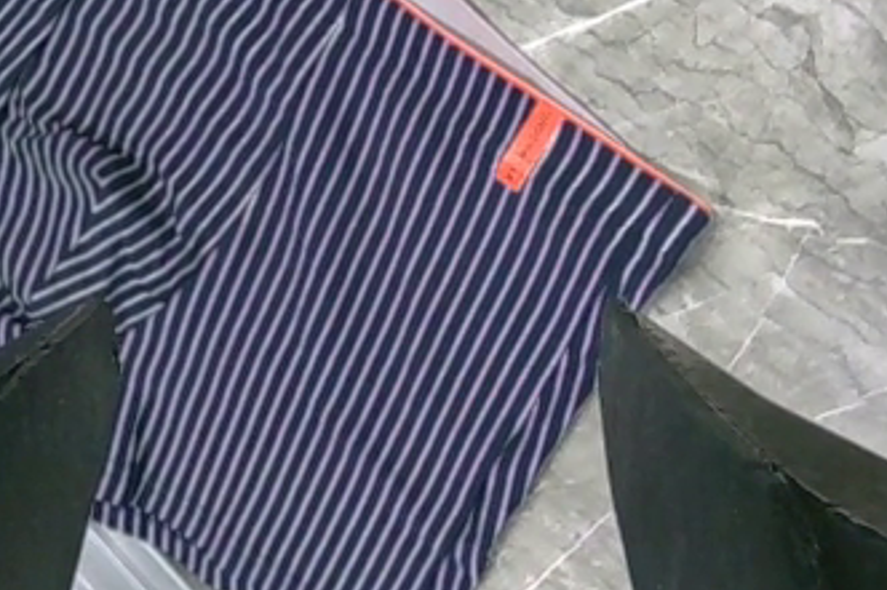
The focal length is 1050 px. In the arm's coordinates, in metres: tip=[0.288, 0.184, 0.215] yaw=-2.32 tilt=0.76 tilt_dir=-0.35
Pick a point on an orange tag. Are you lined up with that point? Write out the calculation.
Orange tag: pixel (543, 124)
Where the gripper would land, going straight down: (597, 150)
Error right in the picture ≈ -0.017 m
Error up in the picture ≈ 0.008 m
Picture right, in the arm's axes = (cos(yaw), sin(yaw)) = (cos(-2.32), sin(-2.32)) = (-0.681, -0.732)
Picture up, in the arm's axes = (-sin(yaw), cos(yaw)) = (0.732, -0.681)
Move = error right × picture right + error up × picture up = -0.017 × (-0.681, -0.732) + 0.008 × (0.732, -0.681) = (0.017, 0.007) m
Goal = tip + move = (0.288, 0.184) + (0.017, 0.007) = (0.305, 0.191) m
Distance to move = √(0.017² + 0.007²) = 0.018 m
Lined up (within 0.02 m)? 0.018 < 0.02, so yes
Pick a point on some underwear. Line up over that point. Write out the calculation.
Underwear: pixel (81, 65)
Where the gripper would land, going straight down: (597, 150)
Error right in the picture ≈ -0.192 m
Error up in the picture ≈ 0.023 m
Picture right, in the arm's axes = (cos(yaw), sin(yaw)) = (cos(-2.32), sin(-2.32)) = (-0.681, -0.732)
Picture up, in the arm's axes = (-sin(yaw), cos(yaw)) = (0.732, -0.681)
Move = error right × picture right + error up × picture up = -0.192 × (-0.681, -0.732) + 0.023 × (0.732, -0.681) = (0.148, 0.125) m
Goal = tip + move = (0.288, 0.184) + (0.148, 0.125) = (0.436, 0.309) m
Distance to move = √(0.148² + 0.125²) = 0.194 m
Already lined up (within 0.02 m)? 0.194 ≥ 0.02, so no
